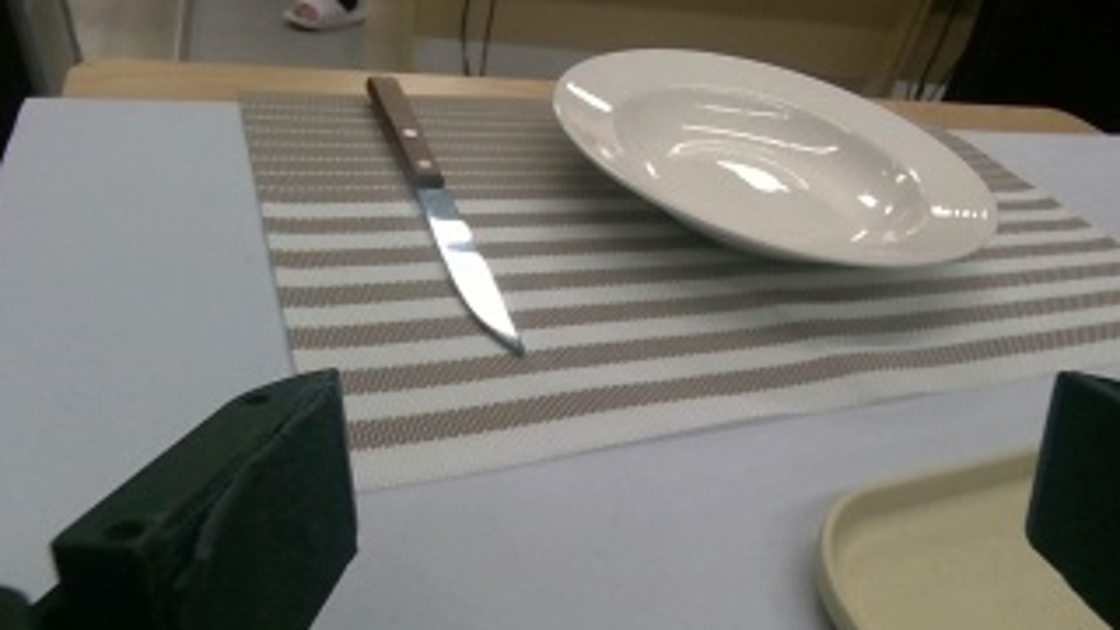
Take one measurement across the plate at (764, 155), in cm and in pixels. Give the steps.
Actual size: about 20.3 cm
Edge pixels: (559, 90), (990, 234)
Size in the image = sqrt((990 - 559)^2 + (234 - 90)^2) = 454 px
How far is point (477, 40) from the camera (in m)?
1.489
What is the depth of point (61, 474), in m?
0.189
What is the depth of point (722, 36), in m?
1.681
